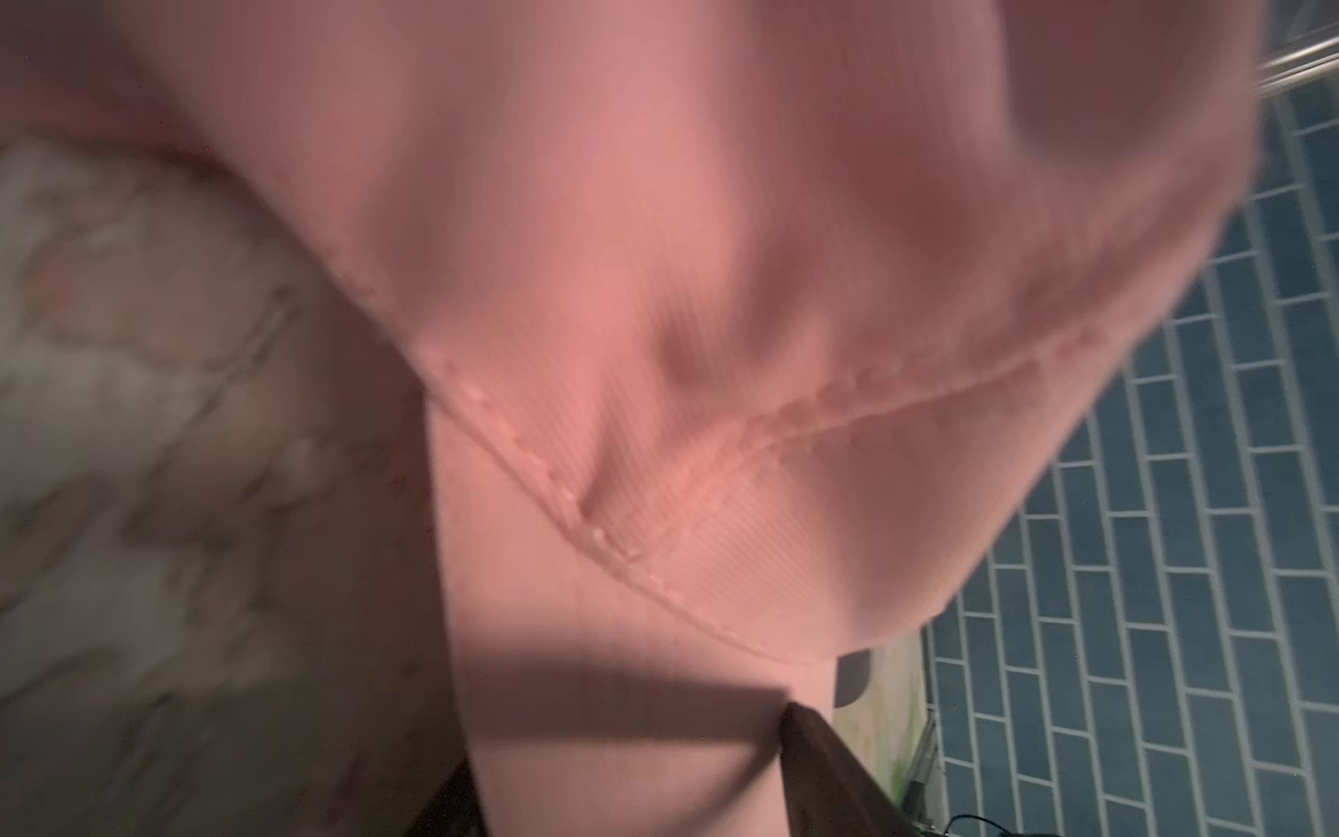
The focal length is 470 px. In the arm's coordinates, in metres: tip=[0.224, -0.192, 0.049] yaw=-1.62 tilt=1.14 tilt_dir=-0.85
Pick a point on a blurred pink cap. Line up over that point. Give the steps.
Blurred pink cap: pixel (653, 290)
Where the gripper would land: (654, 714)
Gap right in the picture ≈ -0.046 m
Gap up in the picture ≈ 0.058 m
Picture right, in the arm's axes = (cos(yaw), sin(yaw)) = (cos(-1.62), sin(-1.62)) = (-0.049, -0.999)
Picture up, in the arm's axes = (-sin(yaw), cos(yaw)) = (0.999, -0.049)
Move = gap right × picture right + gap up × picture up = -0.046 × (-0.049, -0.999) + 0.058 × (0.999, -0.049) = (0.060, 0.043) m
New position = tip + move = (0.224, -0.192) + (0.060, 0.043) = (0.284, -0.149) m
Length of the move = √(0.060² + 0.043²) = 0.074 m
Lined up to begin with (within 0.02 m)? 0.074 ≥ 0.02, so no
